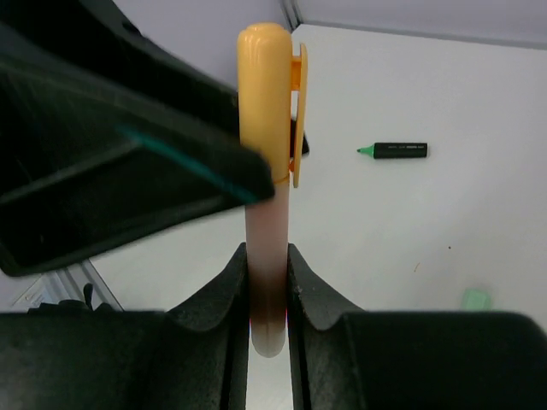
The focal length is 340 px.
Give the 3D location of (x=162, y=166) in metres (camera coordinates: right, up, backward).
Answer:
(-0.028, 0.010, -0.087)

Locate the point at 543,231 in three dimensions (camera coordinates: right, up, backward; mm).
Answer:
(302, -29, -368)

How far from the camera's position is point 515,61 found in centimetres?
50.7

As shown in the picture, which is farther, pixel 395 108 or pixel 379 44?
pixel 379 44

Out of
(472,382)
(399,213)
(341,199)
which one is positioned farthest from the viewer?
(341,199)

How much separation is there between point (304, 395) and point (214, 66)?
782mm

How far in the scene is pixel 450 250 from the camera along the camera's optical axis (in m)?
0.40

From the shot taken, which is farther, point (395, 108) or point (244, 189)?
point (395, 108)

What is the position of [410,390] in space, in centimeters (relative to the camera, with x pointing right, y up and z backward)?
(1.3, -1.7, -3.0)

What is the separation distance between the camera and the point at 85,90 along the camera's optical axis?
8.2 cm

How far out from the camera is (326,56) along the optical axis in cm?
69.2

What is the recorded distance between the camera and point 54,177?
0.322ft

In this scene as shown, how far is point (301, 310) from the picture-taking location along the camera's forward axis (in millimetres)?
80

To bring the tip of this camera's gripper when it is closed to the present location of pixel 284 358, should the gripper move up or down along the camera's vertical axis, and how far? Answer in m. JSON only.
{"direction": "down", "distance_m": 0.164}

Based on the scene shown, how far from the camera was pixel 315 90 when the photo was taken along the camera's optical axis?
645 mm

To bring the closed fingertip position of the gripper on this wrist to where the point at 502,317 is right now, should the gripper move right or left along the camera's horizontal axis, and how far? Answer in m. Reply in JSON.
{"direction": "right", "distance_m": 0.026}

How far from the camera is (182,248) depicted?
1.829ft

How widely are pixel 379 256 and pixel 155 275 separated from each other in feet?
1.16

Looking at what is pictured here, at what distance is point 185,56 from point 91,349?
0.76m

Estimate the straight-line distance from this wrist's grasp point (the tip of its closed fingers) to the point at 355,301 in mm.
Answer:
293

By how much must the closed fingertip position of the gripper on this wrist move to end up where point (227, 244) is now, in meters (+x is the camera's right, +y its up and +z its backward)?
(-0.067, -0.040, -0.377)

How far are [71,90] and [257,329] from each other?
94 millimetres

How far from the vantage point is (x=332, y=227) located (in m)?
0.47

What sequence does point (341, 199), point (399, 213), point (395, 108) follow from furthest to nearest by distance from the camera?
point (395, 108) → point (341, 199) → point (399, 213)

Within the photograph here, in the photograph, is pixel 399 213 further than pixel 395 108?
No

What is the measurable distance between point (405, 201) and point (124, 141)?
425 mm

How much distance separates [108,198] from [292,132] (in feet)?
0.20
